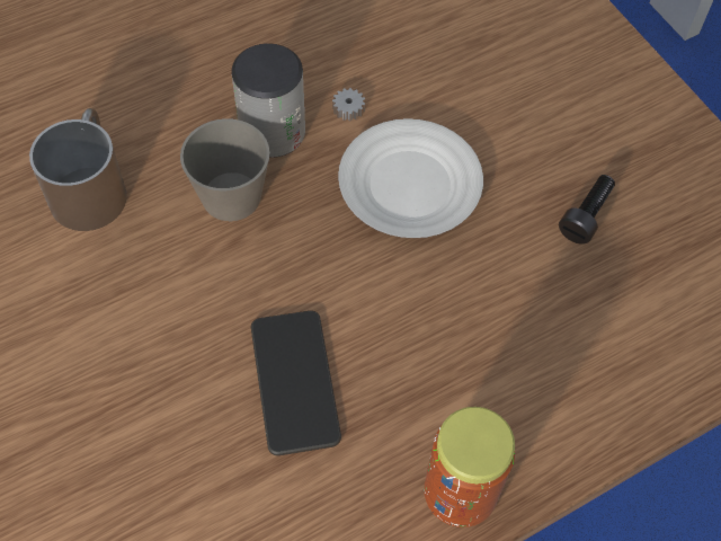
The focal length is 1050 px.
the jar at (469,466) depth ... 85.3 centimeters.
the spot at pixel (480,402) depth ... 102.4 centimeters.
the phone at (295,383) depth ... 102.1 centimeters.
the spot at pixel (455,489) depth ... 87.6 centimeters.
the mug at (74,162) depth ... 113.7 centimeters.
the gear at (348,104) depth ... 118.9 centimeters.
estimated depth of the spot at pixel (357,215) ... 110.9 centimeters.
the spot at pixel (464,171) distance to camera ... 114.8 centimeters.
